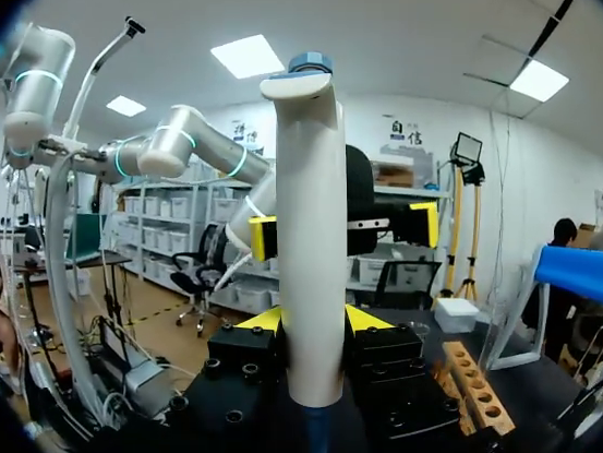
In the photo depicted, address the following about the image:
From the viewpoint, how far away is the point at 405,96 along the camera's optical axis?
7.264 feet

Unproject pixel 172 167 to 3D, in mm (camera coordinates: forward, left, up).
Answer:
(481, 312, 140)

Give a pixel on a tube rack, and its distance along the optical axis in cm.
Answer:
(475,388), 17.0 cm

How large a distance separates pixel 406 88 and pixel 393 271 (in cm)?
206.0

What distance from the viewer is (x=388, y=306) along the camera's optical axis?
1427 millimetres

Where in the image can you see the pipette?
(312,241)

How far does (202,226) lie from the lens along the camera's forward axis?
254.1cm

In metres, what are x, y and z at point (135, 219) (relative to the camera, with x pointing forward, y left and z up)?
(3.076, 2.739, 0.099)

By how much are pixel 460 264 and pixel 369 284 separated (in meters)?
1.127

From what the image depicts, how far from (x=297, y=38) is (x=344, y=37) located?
0.410m

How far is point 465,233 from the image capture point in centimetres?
198.5

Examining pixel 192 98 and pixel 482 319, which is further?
pixel 192 98

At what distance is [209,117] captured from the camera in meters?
3.010

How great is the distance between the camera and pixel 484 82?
1.442 meters

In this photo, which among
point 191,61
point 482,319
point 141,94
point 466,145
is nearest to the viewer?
point 482,319

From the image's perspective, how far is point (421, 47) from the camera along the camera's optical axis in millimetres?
1333

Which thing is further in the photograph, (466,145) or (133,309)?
(133,309)

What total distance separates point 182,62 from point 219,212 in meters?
1.752

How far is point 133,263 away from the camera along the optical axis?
2.921 m
